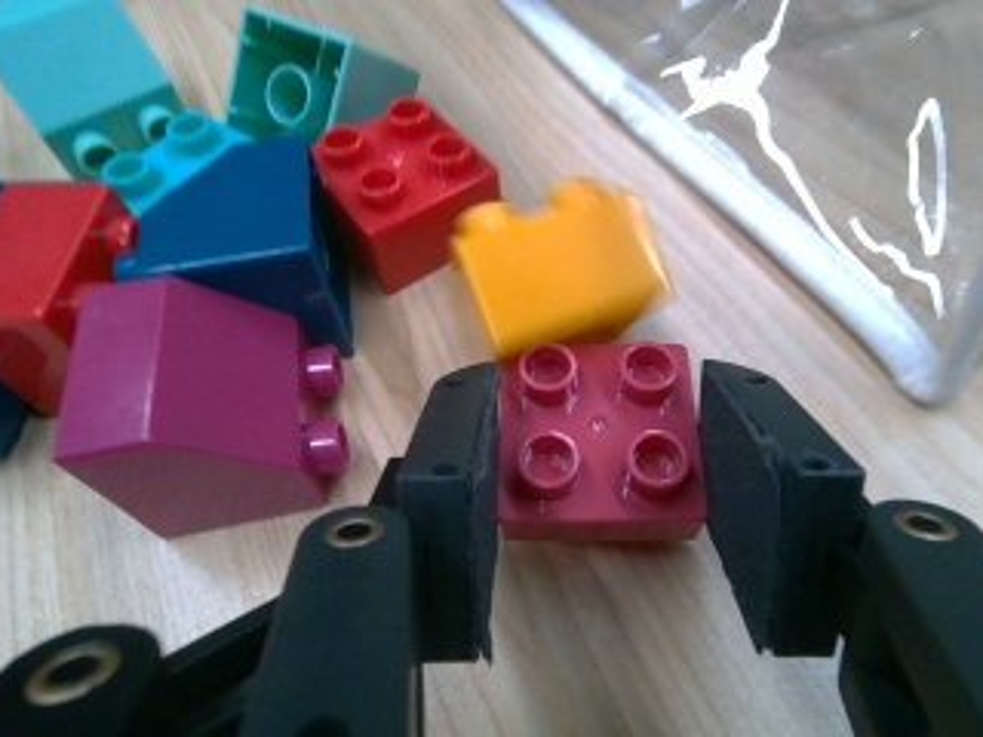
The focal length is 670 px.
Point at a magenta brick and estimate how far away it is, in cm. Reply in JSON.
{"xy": [179, 406], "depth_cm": 9.7}
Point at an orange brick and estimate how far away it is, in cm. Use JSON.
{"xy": [557, 265], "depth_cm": 11.8}
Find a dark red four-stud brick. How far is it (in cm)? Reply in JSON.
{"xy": [603, 422], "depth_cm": 9.3}
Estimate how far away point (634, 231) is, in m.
0.12
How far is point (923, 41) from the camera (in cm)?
19.7
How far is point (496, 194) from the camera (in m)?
0.14
